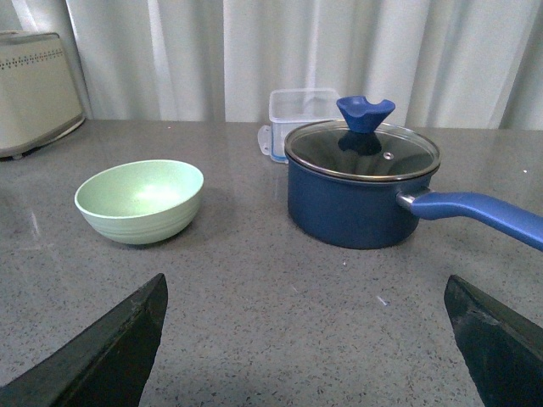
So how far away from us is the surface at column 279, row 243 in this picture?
357 millimeters
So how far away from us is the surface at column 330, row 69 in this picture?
645 millimeters
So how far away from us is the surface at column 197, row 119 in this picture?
729 millimeters
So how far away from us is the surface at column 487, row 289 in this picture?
300 millimeters
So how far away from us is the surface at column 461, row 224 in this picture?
385 millimeters
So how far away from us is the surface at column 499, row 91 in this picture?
659 millimeters
